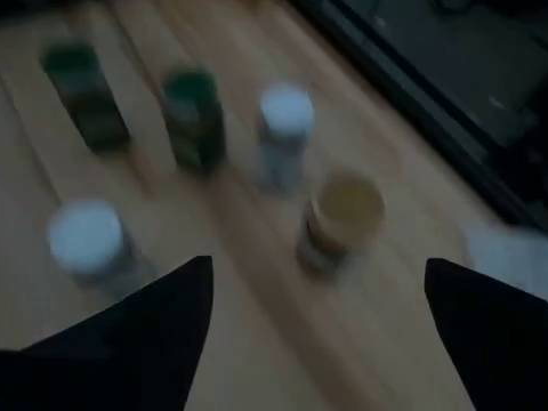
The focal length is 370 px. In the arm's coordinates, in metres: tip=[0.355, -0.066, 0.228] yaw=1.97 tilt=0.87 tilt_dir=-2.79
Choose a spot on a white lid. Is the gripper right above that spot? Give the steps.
White lid: at (86, 227)
Where the gripper would land: (285, 363)
Gap right in the image ≈ -0.140 m
Gap up in the image ≈ 0.070 m
Image right, in the arm's axes = (cos(yaw), sin(yaw)) = (cos(1.97), sin(1.97)) = (-0.389, 0.921)
Image up, in the arm's axes = (-sin(yaw), cos(yaw)) = (-0.921, -0.389)
Move = gap right × image right + gap up × image up = -0.140 × (-0.389, 0.921) + 0.070 × (-0.921, -0.389) = (-0.010, -0.156) m
Target = tip + move = (0.355, -0.066) + (-0.010, -0.156) = (0.345, -0.222) m
Length of the move = √((-0.010)² + (-0.156)²) = 0.156 m
Lined up (within 0.02 m)? 0.156 ≥ 0.02, so no
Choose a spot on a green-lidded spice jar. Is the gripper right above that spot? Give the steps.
Green-lidded spice jar: at (71, 64)
Where the gripper would land: (285, 363)
Gap right in the image ≈ -0.187 m
Gap up in the image ≈ 0.213 m
Image right, in the arm's axes = (cos(yaw), sin(yaw)) = (cos(1.97), sin(1.97)) = (-0.389, 0.921)
Image up, in the arm's axes = (-sin(yaw), cos(yaw)) = (-0.921, -0.389)
Move = gap right × image right + gap up × image up = -0.187 × (-0.389, 0.921) + 0.213 × (-0.921, -0.389) = (-0.123, -0.255) m
Target = tip + move = (0.355, -0.066) + (-0.123, -0.255) = (0.232, -0.321) m
Length of the move = √((-0.123)² + (-0.255)²) = 0.283 m
Lined up (within 0.02 m)? 0.283 ≥ 0.02, so no
